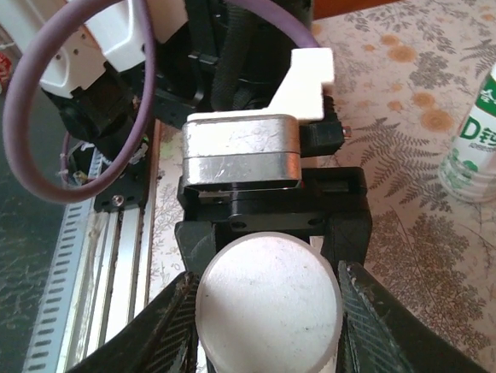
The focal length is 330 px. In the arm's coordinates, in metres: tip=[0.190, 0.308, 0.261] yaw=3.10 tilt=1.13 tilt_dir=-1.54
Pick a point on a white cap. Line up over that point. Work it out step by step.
White cap: pixel (268, 304)
Spot straight below the gripper: (266, 282)
Gap right in the image ≈ 0.001 m
Gap up in the image ≈ -0.008 m
Image right, in the arm's axes = (cos(yaw), sin(yaw)) = (cos(3.10), sin(3.10)) = (-0.999, 0.042)
Image up, in the arm's axes = (-sin(yaw), cos(yaw)) = (-0.042, -0.999)
Move = gap right * image right + gap up * image up = 0.001 * (-0.999, 0.042) + (-0.008) * (-0.042, -0.999) = (-0.001, 0.008) m
New position = tip + move = (0.190, 0.308) + (-0.001, 0.008) = (0.189, 0.316) m
Distance to move = sqrt((-0.001)^2 + 0.008^2) = 0.008 m
Already lined up (within 0.02 m)? 0.008 < 0.02, so yes
